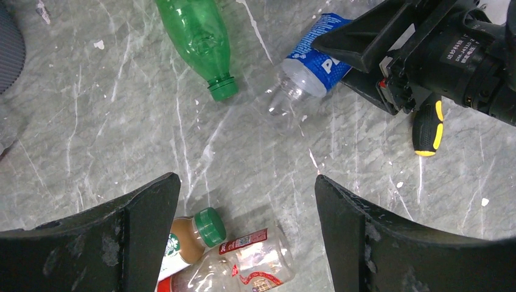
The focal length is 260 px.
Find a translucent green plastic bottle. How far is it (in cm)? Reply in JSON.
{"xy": [190, 16], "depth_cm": 25.7}
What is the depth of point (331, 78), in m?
0.265
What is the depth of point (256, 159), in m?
0.315
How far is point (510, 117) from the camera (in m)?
0.174
